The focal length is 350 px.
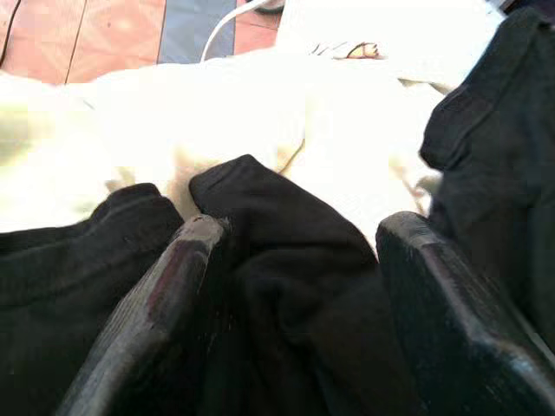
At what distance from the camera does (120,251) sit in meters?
0.103

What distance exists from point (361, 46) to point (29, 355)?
0.651 feet

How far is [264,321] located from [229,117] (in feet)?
0.318

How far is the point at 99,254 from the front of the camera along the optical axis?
101 mm

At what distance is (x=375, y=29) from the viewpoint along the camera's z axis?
195mm

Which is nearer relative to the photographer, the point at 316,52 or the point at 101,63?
the point at 316,52

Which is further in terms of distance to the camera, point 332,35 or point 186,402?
point 332,35

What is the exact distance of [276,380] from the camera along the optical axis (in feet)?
0.345

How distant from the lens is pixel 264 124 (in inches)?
6.61

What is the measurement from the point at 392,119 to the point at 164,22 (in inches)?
33.53

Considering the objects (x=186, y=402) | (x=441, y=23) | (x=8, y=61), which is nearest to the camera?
(x=186, y=402)

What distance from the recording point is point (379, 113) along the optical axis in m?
0.186

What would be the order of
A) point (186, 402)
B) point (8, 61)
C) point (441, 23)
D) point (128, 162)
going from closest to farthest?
point (186, 402) → point (128, 162) → point (441, 23) → point (8, 61)

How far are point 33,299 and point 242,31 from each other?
91.7 centimetres

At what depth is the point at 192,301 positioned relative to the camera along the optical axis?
0.219ft

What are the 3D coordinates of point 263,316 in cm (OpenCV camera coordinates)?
(-0.5, 3.7, 11.3)

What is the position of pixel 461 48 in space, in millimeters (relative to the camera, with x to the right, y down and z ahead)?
(90, -76, 171)

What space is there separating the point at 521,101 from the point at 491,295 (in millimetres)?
130

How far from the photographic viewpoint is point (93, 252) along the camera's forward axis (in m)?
0.101

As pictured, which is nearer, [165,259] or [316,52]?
[165,259]

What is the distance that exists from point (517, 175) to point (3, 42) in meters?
0.991

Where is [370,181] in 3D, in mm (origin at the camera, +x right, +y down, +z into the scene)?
(45, -11, 171)

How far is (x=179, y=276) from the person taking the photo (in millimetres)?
66
